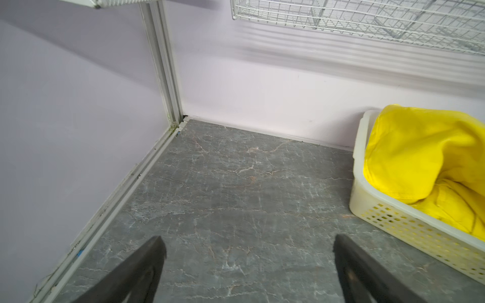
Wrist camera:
finger-to-yellow cloth at (x=425, y=162) gap (mm) = 337
sideways offset of the white slotted plastic basket at (x=427, y=231) from fingertips (mm) = right: 263
forward gap from the jaw tips along the approach axis to the white slotted plastic basket at (x=427, y=231) (mm) = 105
